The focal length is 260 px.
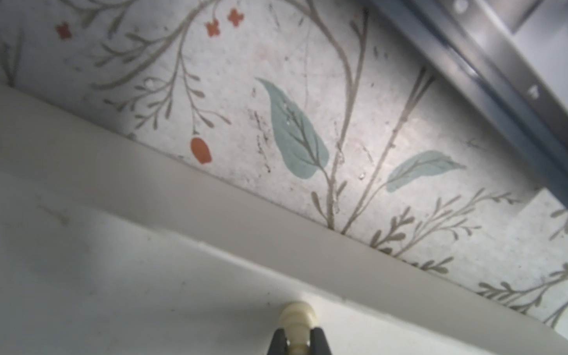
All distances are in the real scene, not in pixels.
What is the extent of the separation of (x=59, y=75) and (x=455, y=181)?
12.6cm

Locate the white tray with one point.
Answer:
[206, 202]

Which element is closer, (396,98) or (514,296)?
(396,98)

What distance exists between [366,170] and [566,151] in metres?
0.050

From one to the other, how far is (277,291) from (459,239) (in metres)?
0.073

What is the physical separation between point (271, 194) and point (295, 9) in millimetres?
51

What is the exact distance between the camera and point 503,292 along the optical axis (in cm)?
10.6

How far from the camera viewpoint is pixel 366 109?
81 mm

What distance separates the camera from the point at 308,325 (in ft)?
0.312

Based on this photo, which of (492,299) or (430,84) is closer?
(430,84)

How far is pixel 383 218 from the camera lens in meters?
0.094

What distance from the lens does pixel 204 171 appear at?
0.288 ft

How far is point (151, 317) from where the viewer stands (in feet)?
0.341

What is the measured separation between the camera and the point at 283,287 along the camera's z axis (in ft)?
0.328

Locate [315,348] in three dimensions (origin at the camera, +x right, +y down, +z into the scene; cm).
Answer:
(1.0, 5.0, 7.9)

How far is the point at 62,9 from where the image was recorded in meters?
0.073

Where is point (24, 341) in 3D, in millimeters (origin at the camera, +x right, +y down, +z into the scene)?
(-105, 62, 108)

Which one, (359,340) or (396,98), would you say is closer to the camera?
(396,98)
